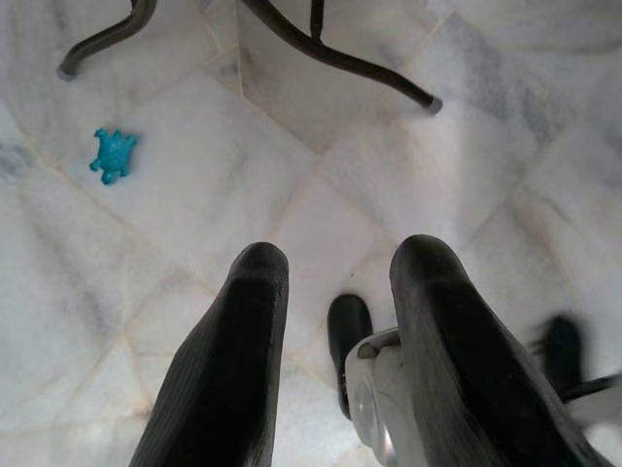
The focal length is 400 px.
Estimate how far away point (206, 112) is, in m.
0.639
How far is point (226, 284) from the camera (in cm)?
8.2
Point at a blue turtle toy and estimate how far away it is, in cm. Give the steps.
Position in the image: (115, 156)
Opposite edges: (103, 183), (119, 128)
Size in pixels = √((119 − 103)² + (183 − 128)²) = 57 px
Actual size ≈ 9.1 cm
Depth = focal length × actual size / size in pixels = 400 × 9.1 / 57 = 63.9 cm
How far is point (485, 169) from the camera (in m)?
0.628
